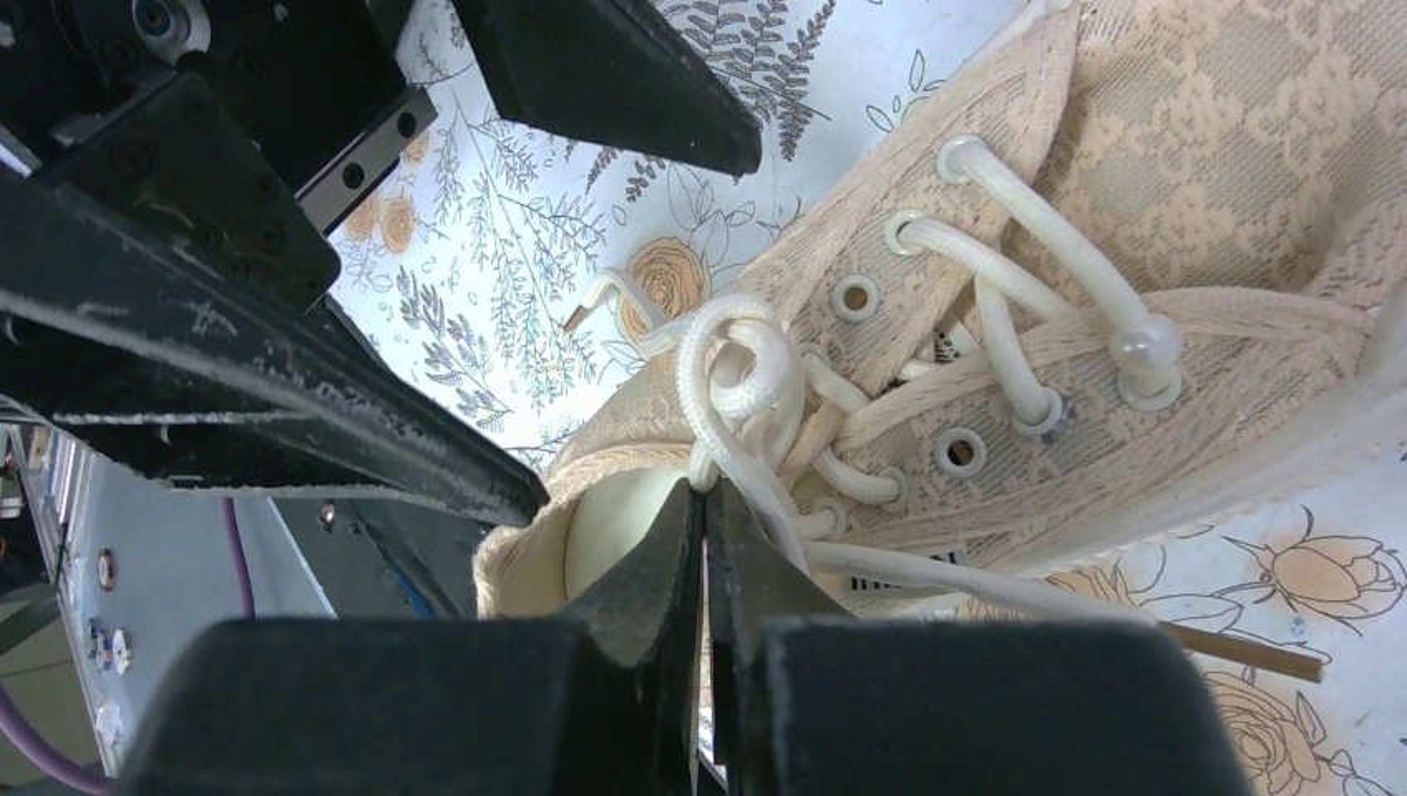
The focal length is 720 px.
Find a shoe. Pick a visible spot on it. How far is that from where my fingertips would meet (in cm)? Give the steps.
Where the fingertips would meet: pixel (706, 494), depth ≈ 14.9 cm
Shoe: pixel (1170, 297), depth ≈ 10.9 cm
Ahead = object depth - fingertip depth = 10.9 - 14.9 = -4.0 cm
Right of the fingertips ≈ 7.1 cm
Down from the fingertips ≈ -3.5 cm
Distance = sqrt(ahead^2 + right^2 + down^2) = sqrt((-4.0)^2 + 7.1^2 + (-3.5)^2) = 8.9 cm
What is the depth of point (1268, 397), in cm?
10.6
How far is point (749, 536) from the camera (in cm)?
10.9
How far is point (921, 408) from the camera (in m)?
0.130
